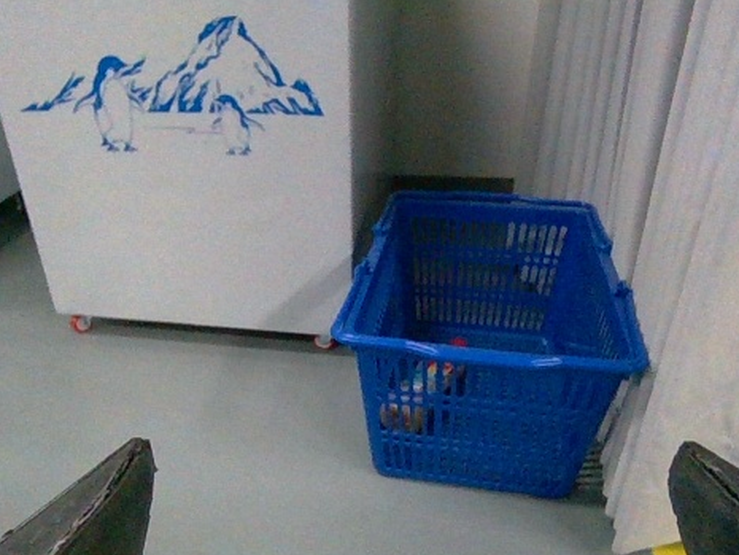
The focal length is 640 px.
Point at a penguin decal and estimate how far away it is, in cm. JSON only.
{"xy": [112, 99], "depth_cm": 87.9}
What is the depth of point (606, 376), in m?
0.67
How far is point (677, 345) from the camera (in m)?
0.61
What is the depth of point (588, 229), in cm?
91.1
